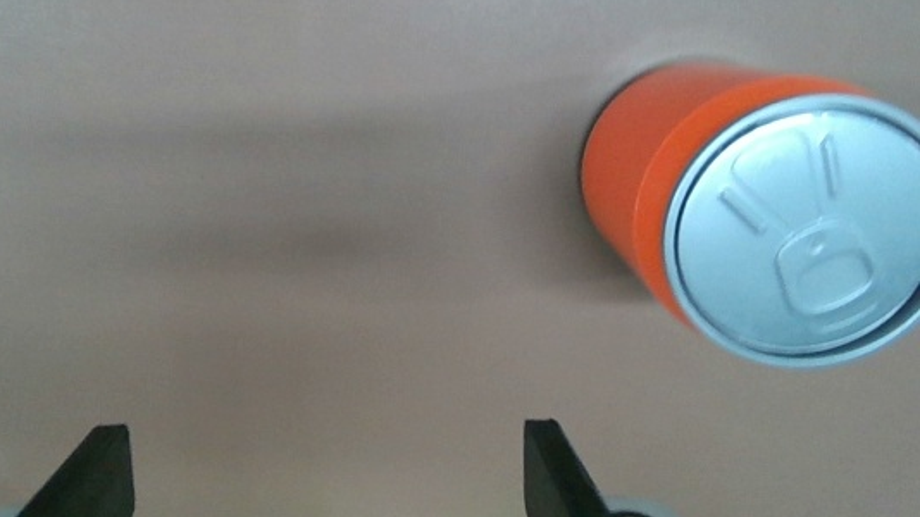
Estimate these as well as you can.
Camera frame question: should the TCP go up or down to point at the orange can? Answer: Up
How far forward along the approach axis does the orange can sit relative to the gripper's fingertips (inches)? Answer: Approximately 8.9 inches
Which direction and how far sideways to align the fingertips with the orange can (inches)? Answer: Right 9.4 inches
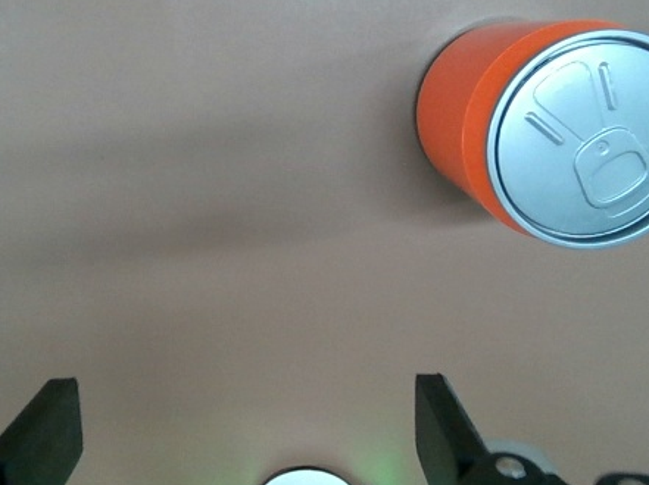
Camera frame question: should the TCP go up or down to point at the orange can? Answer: Up
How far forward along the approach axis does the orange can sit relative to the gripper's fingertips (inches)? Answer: Approximately 10.3 inches
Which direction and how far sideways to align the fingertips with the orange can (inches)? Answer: Right 8.8 inches
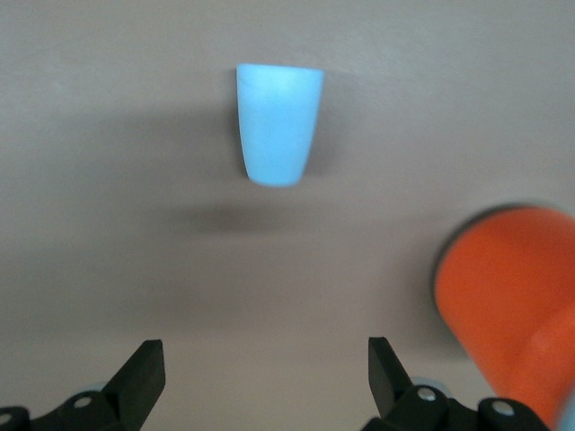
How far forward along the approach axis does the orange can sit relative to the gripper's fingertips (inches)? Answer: Approximately 5.5 inches
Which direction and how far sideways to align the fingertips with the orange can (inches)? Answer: Right 8.0 inches
